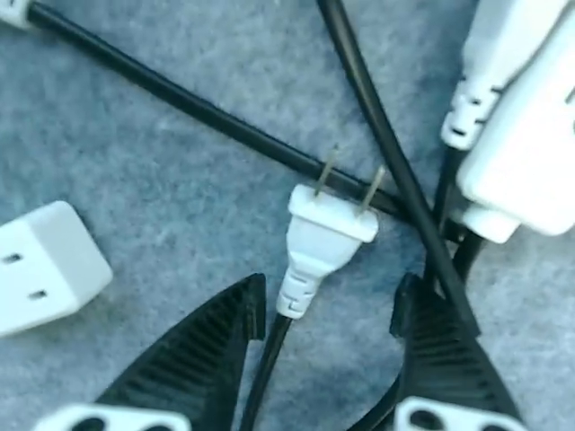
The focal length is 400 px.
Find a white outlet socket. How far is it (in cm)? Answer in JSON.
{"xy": [45, 264], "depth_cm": 10.8}
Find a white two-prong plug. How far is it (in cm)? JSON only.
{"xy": [328, 229], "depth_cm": 10.2}
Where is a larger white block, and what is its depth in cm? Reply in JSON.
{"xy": [521, 135], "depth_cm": 8.2}
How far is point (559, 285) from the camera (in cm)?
11.7
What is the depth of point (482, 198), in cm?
8.8
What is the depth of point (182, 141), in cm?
11.4
